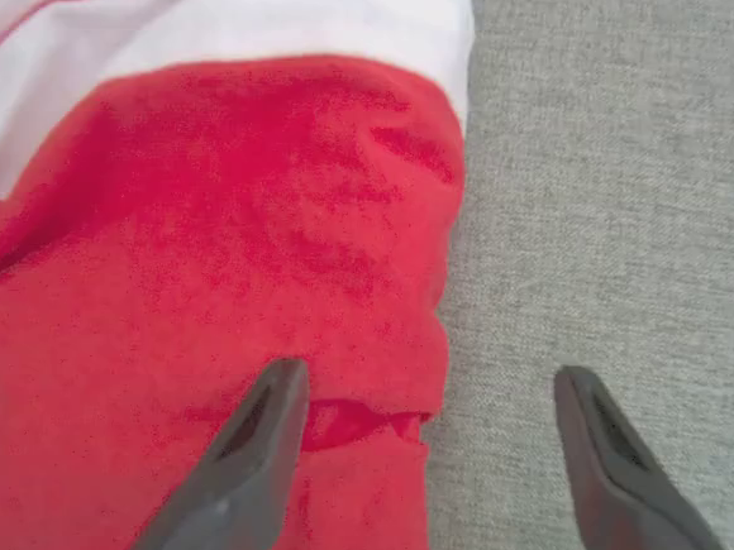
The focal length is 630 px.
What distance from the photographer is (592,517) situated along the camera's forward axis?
0.082m

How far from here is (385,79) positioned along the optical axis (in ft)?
0.404

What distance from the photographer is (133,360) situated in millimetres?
130

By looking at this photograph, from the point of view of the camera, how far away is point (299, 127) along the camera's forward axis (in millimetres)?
128

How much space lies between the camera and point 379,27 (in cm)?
12.5

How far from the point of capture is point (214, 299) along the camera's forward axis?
0.429 ft

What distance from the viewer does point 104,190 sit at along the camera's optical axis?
0.137m

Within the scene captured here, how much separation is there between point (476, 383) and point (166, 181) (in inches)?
3.20

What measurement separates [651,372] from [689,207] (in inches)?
1.55

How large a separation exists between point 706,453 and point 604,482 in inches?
2.81

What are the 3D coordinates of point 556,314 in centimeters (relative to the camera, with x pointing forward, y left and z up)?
(14.3, -4.4, -0.9)

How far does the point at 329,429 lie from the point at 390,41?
0.252ft

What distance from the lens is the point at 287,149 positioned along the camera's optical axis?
12.9 cm

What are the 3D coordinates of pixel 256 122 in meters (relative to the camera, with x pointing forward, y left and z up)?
(0.129, 0.022, 0.030)

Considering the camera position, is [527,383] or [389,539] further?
[527,383]

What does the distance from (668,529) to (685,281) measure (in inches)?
3.35

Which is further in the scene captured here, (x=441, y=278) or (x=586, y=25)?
(x=586, y=25)

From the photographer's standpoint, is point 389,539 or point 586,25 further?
point 586,25

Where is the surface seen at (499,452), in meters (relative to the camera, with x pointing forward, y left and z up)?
(0.140, -0.031, -0.041)

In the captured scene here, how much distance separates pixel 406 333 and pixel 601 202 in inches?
2.31

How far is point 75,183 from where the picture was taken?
0.440 feet
